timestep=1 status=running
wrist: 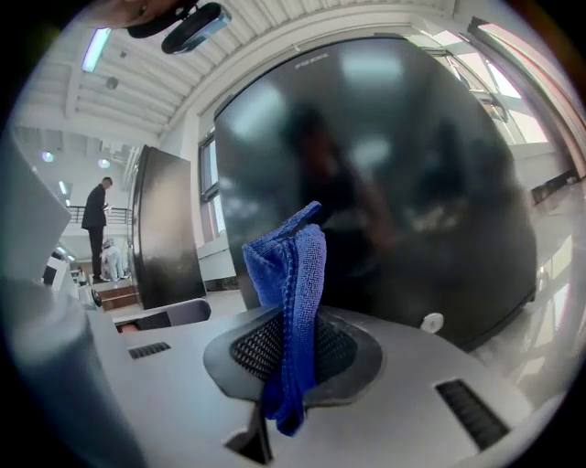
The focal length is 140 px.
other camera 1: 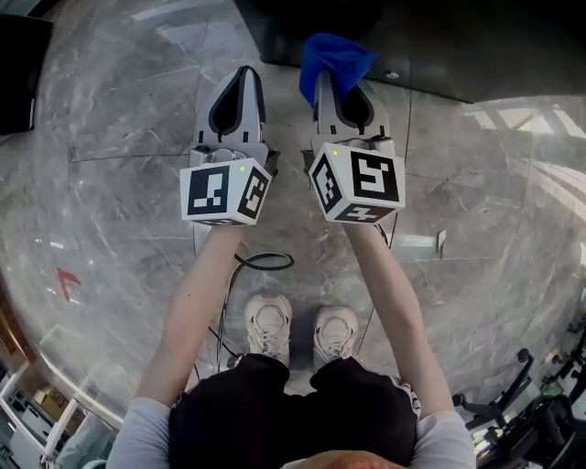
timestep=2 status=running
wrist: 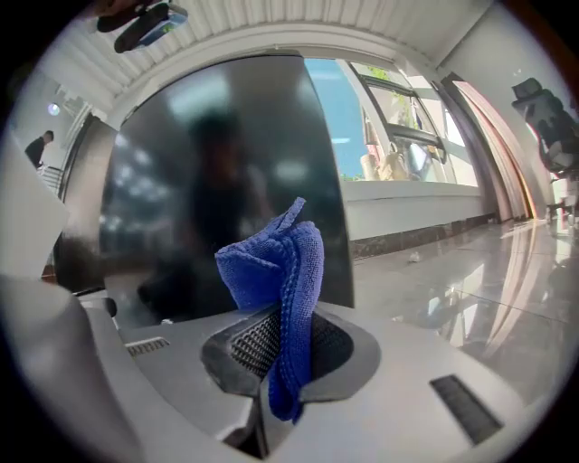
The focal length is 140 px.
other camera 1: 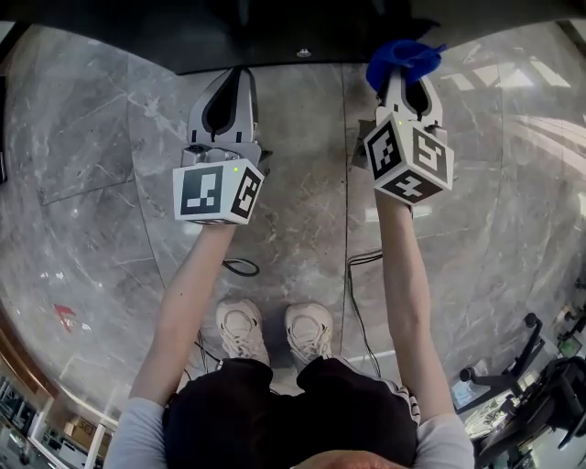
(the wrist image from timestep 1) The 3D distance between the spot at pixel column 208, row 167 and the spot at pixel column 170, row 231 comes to 129.3 cm.
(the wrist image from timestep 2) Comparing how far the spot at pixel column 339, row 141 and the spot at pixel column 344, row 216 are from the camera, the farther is the spot at pixel column 339, row 141.
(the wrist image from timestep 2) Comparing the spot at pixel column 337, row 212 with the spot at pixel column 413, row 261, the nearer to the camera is the spot at pixel column 337, row 212.
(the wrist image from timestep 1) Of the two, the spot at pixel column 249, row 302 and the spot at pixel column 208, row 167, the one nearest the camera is the spot at pixel column 249, row 302.
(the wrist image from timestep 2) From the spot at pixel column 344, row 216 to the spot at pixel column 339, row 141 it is 139.8 cm.
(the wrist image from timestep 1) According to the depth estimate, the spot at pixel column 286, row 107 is 13.2 cm from the camera.
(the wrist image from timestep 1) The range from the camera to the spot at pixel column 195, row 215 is 139.8 cm.
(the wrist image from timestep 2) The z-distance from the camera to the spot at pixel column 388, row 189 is 63.3 cm.
